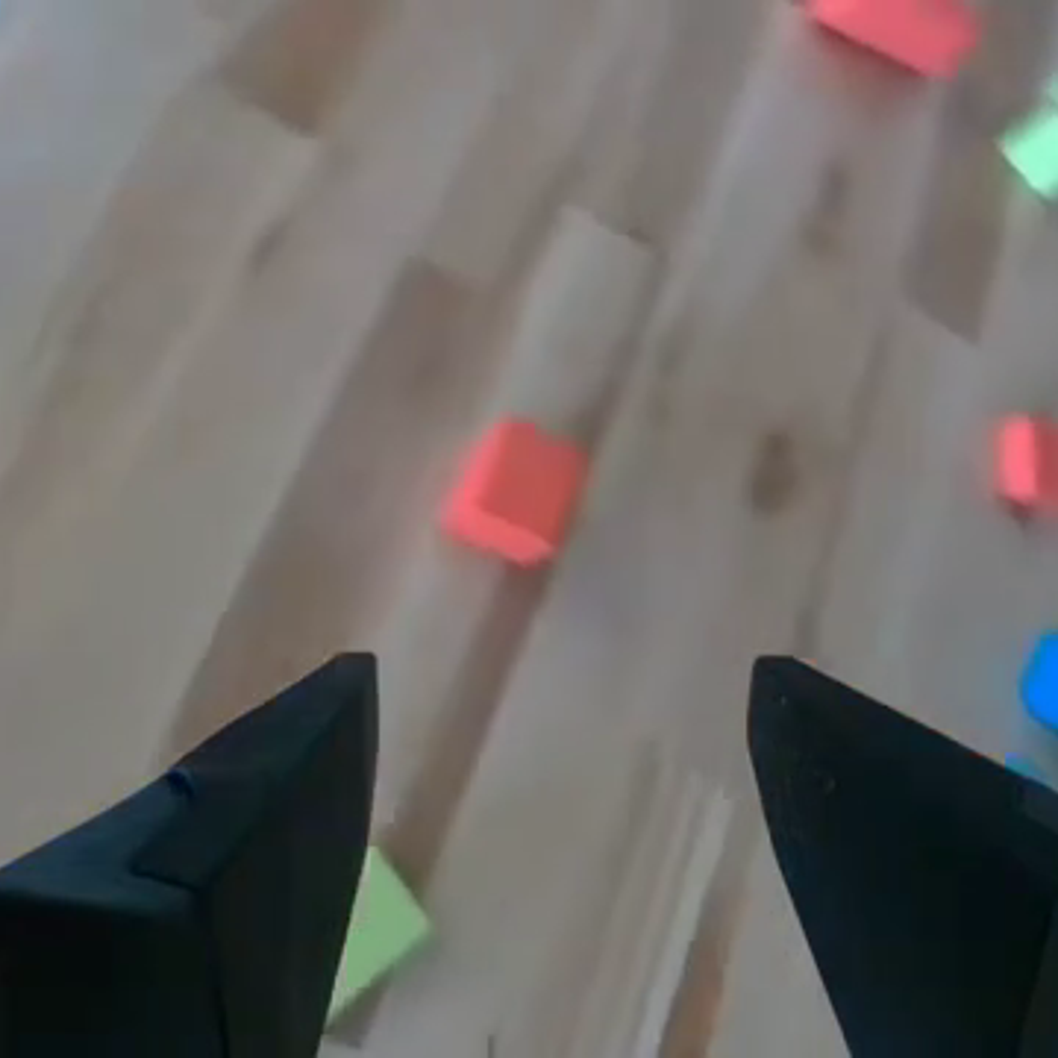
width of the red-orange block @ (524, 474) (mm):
35
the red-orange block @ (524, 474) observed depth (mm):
286
